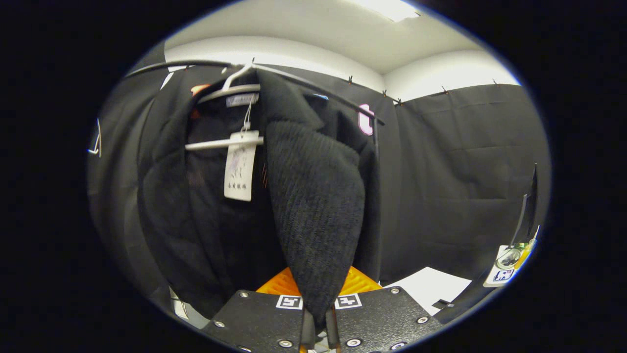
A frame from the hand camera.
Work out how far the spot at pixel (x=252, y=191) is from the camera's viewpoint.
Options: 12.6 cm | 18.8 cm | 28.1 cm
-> 18.8 cm
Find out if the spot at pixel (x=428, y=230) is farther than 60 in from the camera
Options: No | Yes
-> No
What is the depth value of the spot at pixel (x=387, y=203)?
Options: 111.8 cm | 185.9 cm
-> 111.8 cm
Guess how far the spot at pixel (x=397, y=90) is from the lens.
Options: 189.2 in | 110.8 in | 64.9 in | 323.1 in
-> 64.9 in
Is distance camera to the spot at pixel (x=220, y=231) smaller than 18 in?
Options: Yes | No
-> Yes
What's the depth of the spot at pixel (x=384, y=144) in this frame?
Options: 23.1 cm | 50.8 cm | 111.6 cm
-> 111.6 cm
